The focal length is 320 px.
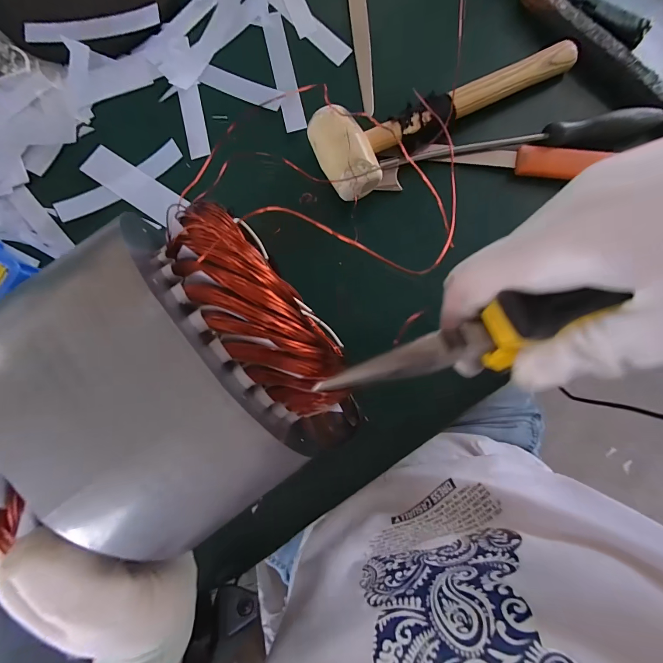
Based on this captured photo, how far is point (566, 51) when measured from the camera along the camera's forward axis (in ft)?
0.974

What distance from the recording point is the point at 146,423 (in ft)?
0.435

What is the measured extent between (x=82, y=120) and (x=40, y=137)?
4.2cm

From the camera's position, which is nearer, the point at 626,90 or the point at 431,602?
the point at 431,602

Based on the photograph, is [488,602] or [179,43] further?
[179,43]

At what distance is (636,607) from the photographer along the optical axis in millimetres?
151

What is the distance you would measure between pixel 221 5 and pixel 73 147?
206mm

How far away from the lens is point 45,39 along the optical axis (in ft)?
0.989

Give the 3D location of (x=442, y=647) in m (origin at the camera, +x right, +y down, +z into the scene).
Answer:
(0.057, 0.161, 0.164)

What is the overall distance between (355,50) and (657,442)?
1481 mm

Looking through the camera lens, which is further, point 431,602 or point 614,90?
point 614,90

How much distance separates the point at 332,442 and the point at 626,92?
1.390ft

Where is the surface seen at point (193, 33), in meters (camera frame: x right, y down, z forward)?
(-0.139, -0.301, 0.326)

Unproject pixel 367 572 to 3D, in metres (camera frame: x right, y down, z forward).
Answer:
(0.027, 0.181, 0.243)

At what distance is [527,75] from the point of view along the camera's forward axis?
295 mm

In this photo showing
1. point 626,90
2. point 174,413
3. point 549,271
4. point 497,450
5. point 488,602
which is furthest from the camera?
point 497,450

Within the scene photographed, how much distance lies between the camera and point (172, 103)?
318 millimetres

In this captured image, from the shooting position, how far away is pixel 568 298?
0.114 metres

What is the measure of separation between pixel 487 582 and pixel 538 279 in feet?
0.587

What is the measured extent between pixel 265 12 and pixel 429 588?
19.99 inches

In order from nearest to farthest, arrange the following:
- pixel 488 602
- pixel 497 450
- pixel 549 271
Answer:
1. pixel 549 271
2. pixel 488 602
3. pixel 497 450

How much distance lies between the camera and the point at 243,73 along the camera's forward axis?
1.059ft

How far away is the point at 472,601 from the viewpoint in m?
0.174
